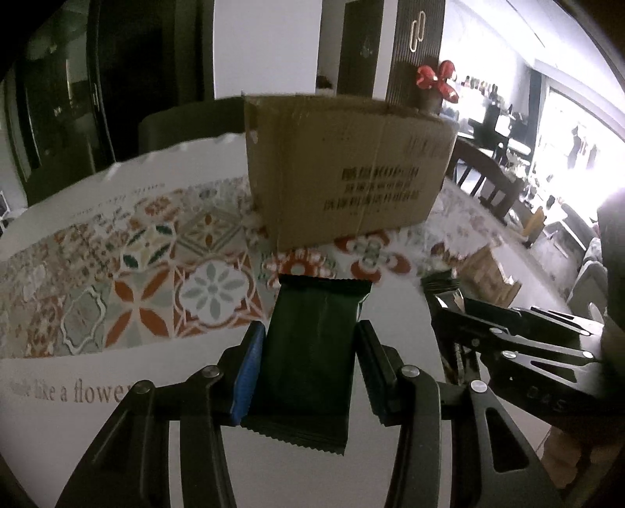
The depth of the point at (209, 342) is 19.1 cm.
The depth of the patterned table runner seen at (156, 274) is 23.7 cm.
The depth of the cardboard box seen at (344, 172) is 21.5 cm.
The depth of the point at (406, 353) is 19.3 cm.
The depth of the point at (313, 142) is 18.2 cm.
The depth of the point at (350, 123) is 17.8 cm.
